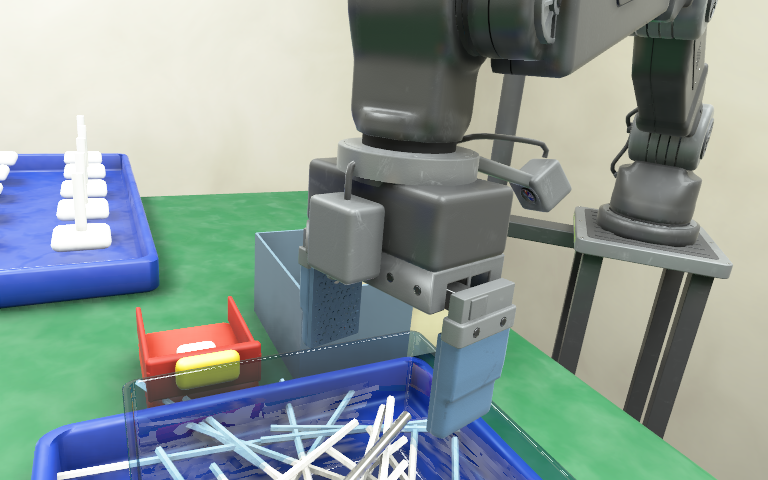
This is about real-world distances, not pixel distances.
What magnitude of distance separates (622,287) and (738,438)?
1.736 ft

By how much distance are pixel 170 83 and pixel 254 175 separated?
45.9cm

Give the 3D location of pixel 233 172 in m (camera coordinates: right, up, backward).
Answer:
(-0.596, 0.267, -2.146)

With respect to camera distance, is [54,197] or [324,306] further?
[54,197]

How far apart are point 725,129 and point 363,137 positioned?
154.8 centimetres

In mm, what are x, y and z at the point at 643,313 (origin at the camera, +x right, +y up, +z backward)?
(833, -236, -1739)

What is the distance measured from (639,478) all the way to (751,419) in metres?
1.268

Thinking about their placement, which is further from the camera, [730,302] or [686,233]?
[730,302]

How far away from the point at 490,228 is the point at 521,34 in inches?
3.33

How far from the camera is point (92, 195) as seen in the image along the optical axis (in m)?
0.944

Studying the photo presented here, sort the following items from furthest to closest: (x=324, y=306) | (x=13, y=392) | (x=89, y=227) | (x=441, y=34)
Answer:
1. (x=89, y=227)
2. (x=13, y=392)
3. (x=324, y=306)
4. (x=441, y=34)

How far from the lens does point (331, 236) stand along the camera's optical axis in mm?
244

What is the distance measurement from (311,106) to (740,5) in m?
1.456

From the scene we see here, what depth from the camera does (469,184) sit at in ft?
0.821

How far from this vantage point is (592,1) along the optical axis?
0.758 feet

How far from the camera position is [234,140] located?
2105mm

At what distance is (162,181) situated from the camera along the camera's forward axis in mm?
2036

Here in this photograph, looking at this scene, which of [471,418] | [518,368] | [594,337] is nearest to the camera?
[471,418]

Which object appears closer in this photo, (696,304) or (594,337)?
(696,304)

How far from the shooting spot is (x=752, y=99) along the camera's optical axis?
1403 millimetres

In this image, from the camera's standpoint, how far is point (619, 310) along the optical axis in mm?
1821

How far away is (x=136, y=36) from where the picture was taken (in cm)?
184.0

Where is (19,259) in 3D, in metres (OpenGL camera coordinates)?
(-0.526, -0.028, -0.783)
